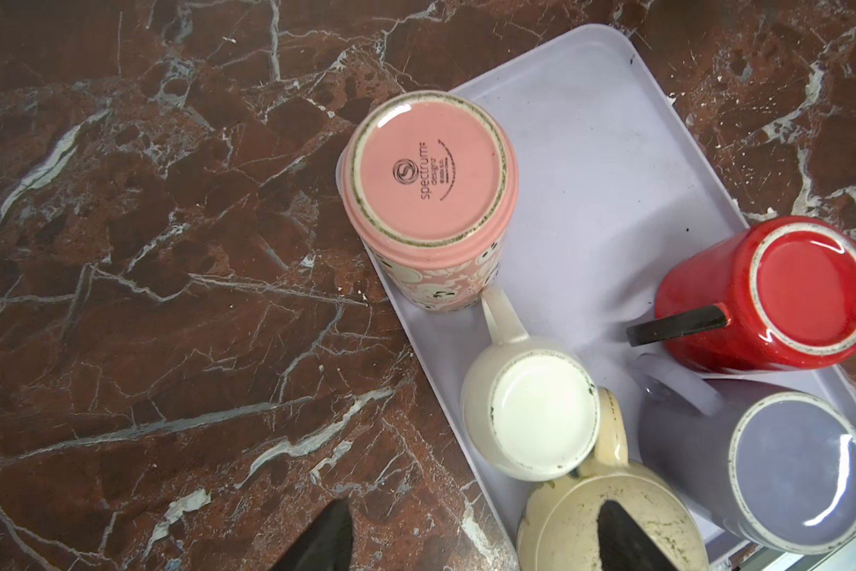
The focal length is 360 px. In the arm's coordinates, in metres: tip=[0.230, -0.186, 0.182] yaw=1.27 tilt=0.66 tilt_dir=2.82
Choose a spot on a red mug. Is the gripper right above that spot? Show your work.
Red mug: at (766, 303)
Spot straight below the gripper: (471, 442)
Gap right in the picture ≈ 0.160 m
Gap up in the picture ≈ 0.077 m
Picture right, in the arm's axes = (cos(yaw), sin(yaw)) = (cos(1.27), sin(1.27)) = (0.296, 0.955)
Picture up, in the arm's axes = (-sin(yaw), cos(yaw)) = (-0.955, 0.296)
Move = gap right · picture right + gap up · picture up = 0.160 · (0.296, 0.955) + 0.077 · (-0.955, 0.296) = (-0.026, 0.176) m
Target = tip + move = (0.230, -0.186) + (-0.026, 0.176) = (0.204, -0.010) m
Length of the move = √((-0.026)² + 0.176²) = 0.178 m
Lined up (within 0.02 m)? 0.178 ≥ 0.02, so no
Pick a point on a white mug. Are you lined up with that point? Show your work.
White mug: at (529, 398)
Spot straight below the gripper: (471, 442)
Gap right in the picture ≈ 0.026 m
Gap up in the picture ≈ 0.030 m
Picture right, in the arm's axes = (cos(yaw), sin(yaw)) = (cos(1.27), sin(1.27)) = (0.296, 0.955)
Picture up, in the arm's axes = (-sin(yaw), cos(yaw)) = (-0.955, 0.296)
Move = gap right · picture right + gap up · picture up = 0.026 · (0.296, 0.955) + 0.030 · (-0.955, 0.296) = (-0.021, 0.034) m
Target = tip + move = (0.230, -0.186) + (-0.021, 0.034) = (0.209, -0.152) m
Length of the move = √((-0.021)² + 0.034²) = 0.040 m
Lined up (within 0.02 m)? 0.040 ≥ 0.02, so no
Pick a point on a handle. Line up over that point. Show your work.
Handle: at (663, 369)
Spot straight below the gripper: (471, 442)
Gap right in the picture ≈ 0.117 m
Gap up in the picture ≈ 0.046 m
Picture right, in the arm's axes = (cos(yaw), sin(yaw)) = (cos(1.27), sin(1.27)) = (0.296, 0.955)
Picture up, in the arm's axes = (-sin(yaw), cos(yaw)) = (-0.955, 0.296)
Move = gap right · picture right + gap up · picture up = 0.117 · (0.296, 0.955) + 0.046 · (-0.955, 0.296) = (-0.009, 0.125) m
Target = tip + move = (0.230, -0.186) + (-0.009, 0.125) = (0.221, -0.061) m
Length of the move = √((-0.009)² + 0.125²) = 0.125 m
Lined up before moving (within 0.02 m)? 0.125 ≥ 0.02, so no
